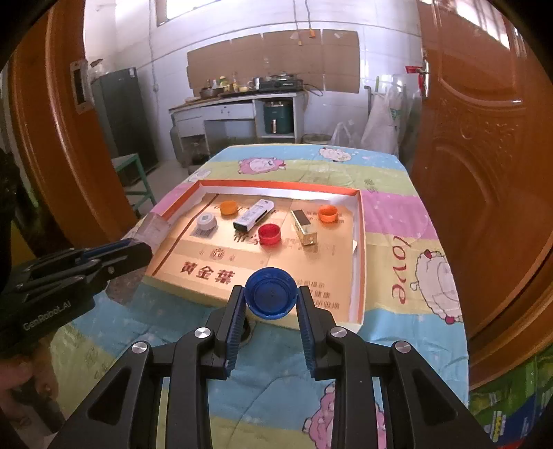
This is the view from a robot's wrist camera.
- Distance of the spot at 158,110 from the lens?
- roughly 2.136 metres
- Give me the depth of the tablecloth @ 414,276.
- roughly 0.223 metres
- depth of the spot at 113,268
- roughly 0.114 metres
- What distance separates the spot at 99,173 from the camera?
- roughly 0.263 metres
